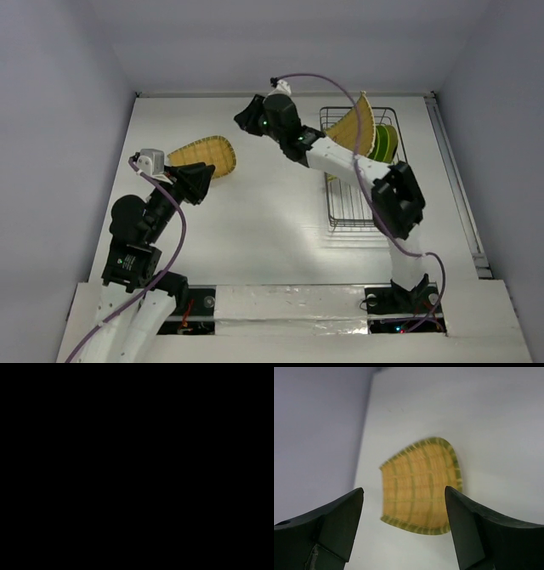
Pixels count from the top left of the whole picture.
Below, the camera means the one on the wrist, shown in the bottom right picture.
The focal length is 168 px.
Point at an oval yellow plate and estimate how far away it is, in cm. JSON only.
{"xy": [419, 490], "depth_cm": 30.5}
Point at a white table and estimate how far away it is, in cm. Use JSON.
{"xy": [493, 430], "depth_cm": 25.4}
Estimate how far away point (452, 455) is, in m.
0.259
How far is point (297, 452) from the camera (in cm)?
44.9
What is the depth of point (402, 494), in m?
0.340
